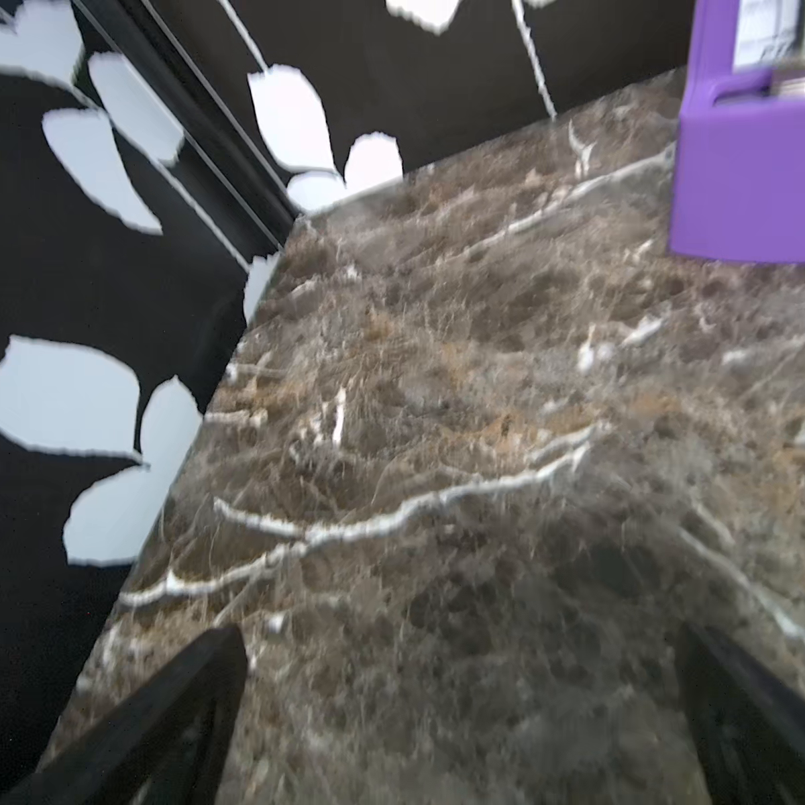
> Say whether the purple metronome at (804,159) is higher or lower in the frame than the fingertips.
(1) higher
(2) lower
1
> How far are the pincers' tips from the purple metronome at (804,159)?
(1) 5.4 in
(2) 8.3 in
2
